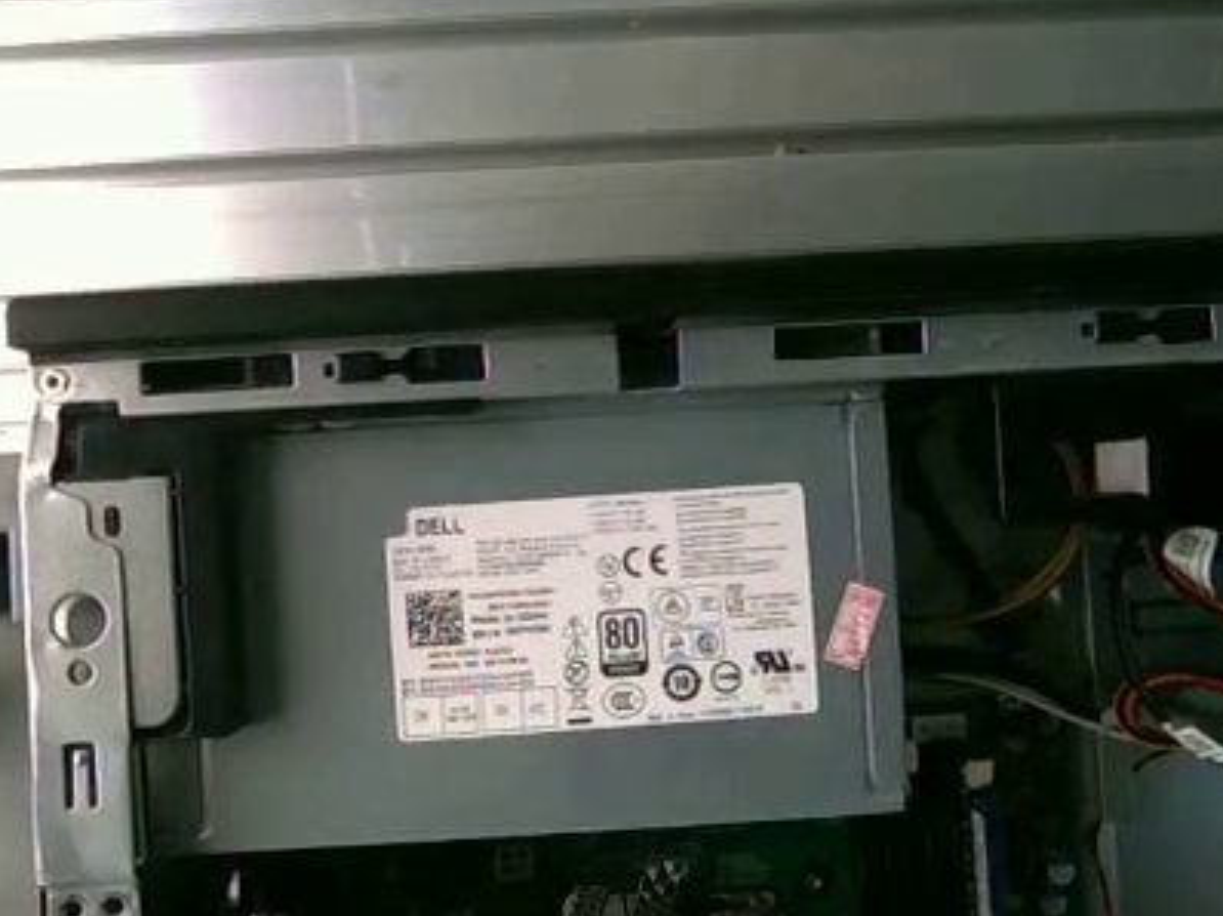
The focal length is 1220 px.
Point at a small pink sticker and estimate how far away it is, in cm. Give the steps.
Position in the image: (849, 637)
Edges: (841, 666), (867, 587)
Apparent size = √((867 − 841)² + (666 − 587)²) = 83 px
Actual size ≈ 1.5 cm
Depth = focal length × actual size / apparent size = 1220 × 1.5 / 83 = 22.0 cm
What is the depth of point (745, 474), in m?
0.23
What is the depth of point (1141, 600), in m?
0.36
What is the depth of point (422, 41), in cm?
38.2
